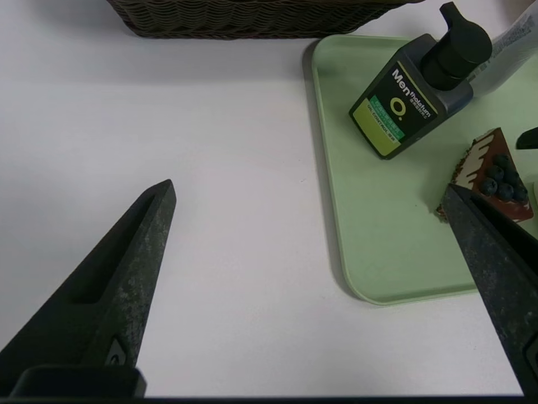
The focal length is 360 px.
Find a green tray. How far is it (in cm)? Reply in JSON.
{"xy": [401, 257], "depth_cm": 33.1}
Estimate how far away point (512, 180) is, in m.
0.320
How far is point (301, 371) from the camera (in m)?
0.288
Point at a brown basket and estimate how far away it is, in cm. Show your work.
Position in the image: (159, 18)
Edge pixels: (122, 19), (373, 19)
Apparent size = 373 - 122 = 251 px
Actual size: about 22.8 cm
Distance = focal length * actual size / apparent size = 360 * 22.8 / 251 = 32.7 cm
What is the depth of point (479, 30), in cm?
23.5
